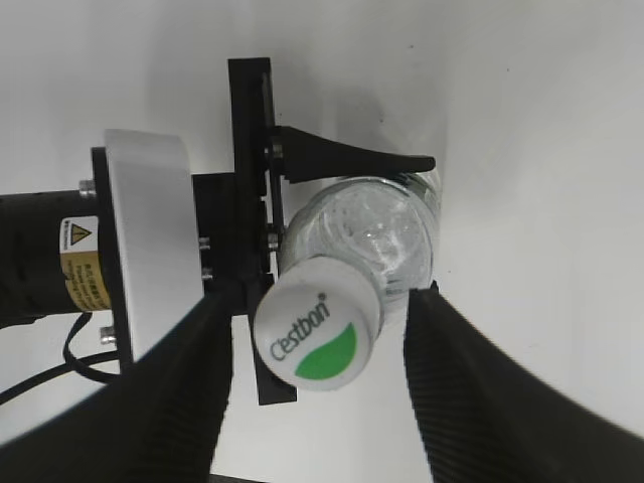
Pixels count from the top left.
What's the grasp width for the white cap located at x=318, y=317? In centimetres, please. 2.8 centimetres
